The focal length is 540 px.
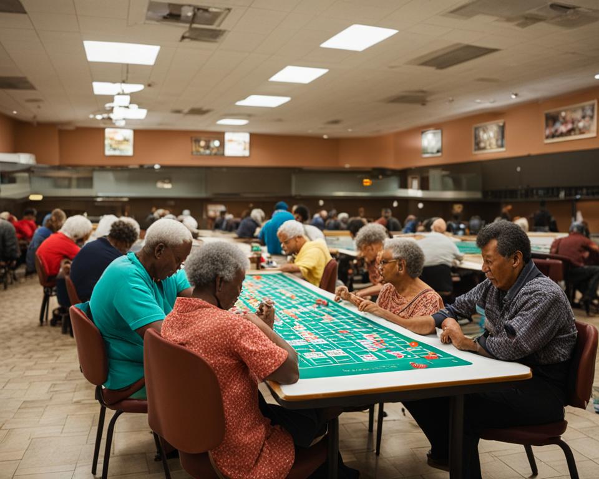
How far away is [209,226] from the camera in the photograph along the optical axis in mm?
18938

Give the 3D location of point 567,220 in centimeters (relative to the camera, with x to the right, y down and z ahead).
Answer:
(645, -46, 1307)

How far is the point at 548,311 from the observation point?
250 cm

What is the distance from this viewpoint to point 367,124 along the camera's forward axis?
16.5 m

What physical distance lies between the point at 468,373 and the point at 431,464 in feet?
2.39

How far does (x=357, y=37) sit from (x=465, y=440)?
647 cm

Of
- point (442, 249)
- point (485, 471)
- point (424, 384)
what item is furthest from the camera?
point (442, 249)

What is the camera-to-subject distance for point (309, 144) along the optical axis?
20.3 m

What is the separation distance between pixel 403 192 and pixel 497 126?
5088 millimetres

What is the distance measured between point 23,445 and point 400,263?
278 centimetres

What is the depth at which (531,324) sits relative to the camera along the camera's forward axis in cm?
248

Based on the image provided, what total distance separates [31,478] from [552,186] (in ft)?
40.7

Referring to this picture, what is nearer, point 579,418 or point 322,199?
point 579,418

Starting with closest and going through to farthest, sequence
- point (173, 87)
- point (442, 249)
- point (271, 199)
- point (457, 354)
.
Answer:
1. point (457, 354)
2. point (442, 249)
3. point (173, 87)
4. point (271, 199)

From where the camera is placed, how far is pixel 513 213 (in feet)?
48.3

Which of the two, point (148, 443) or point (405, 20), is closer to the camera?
point (148, 443)

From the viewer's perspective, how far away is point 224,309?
7.73 feet

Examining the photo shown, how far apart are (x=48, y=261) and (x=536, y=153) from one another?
11.2 metres

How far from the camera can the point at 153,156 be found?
18.8 metres

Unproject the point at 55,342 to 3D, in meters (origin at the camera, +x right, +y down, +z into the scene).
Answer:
(-2.87, 1.22, 6.39)

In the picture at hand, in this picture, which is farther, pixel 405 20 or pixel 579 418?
pixel 405 20

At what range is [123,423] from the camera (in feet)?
13.3

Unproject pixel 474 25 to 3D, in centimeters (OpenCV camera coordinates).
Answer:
(231, -282, 718)
